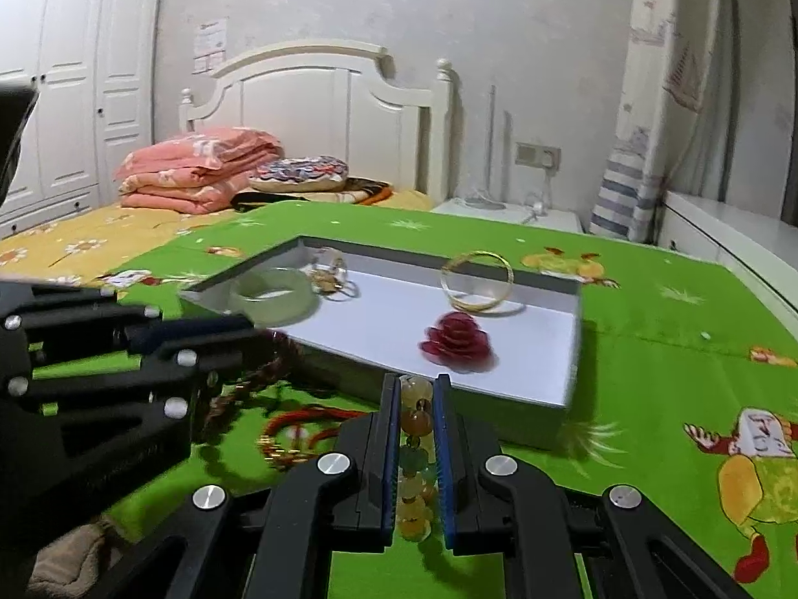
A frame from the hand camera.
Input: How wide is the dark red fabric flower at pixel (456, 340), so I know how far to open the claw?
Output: about 41mm
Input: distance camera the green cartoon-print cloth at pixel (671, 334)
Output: about 304mm
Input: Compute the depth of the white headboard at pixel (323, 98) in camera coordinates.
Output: about 1587mm
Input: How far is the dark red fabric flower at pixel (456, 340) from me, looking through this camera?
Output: about 260mm
